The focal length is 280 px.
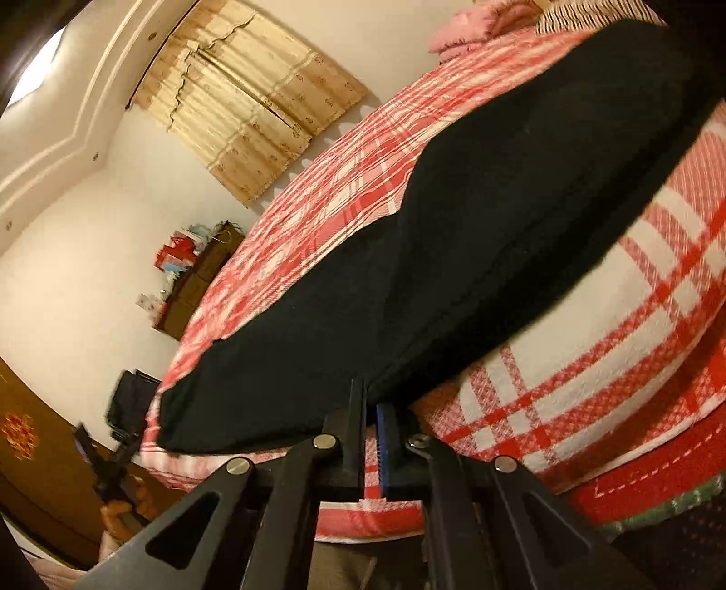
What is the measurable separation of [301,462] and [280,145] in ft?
8.386

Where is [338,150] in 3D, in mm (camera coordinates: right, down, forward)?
(-98, -561, 859)

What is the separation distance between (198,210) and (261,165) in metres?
0.969

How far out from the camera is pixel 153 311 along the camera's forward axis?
6.385 ft

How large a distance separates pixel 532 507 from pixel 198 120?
2.949 m

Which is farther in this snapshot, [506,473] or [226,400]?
[226,400]

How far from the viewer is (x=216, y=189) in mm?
2352

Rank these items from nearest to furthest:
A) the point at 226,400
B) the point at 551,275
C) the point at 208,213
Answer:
the point at 551,275
the point at 226,400
the point at 208,213

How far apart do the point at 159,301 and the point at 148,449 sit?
202.8 cm

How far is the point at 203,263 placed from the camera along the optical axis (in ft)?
7.102

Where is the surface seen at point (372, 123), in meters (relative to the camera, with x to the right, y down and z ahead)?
(0.020, -0.649, 0.806)

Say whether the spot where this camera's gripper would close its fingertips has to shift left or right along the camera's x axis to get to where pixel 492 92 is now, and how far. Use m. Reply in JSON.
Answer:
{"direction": "right", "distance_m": 0.165}

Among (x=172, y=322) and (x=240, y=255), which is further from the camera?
(x=172, y=322)

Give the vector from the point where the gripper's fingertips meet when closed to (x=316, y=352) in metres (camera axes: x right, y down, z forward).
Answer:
(-0.034, -0.009, 0.053)

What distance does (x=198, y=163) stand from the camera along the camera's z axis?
6.989ft

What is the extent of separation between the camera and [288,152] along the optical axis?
2.074 metres

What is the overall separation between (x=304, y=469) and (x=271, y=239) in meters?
0.632

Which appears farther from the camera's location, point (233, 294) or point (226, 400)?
point (233, 294)

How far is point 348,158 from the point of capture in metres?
0.578

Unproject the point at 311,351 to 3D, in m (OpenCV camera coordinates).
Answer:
(-0.038, 0.028, 0.188)

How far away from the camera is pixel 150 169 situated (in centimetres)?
207.3

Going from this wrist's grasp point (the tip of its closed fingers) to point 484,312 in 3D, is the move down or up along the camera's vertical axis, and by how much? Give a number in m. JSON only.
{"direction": "up", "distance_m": 0.036}

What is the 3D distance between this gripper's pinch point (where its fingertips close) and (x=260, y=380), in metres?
0.132

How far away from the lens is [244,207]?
2.511 m

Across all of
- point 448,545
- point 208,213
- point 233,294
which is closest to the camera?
point 448,545

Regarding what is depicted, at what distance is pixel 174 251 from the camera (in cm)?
224.6

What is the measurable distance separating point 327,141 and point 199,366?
7.532 feet
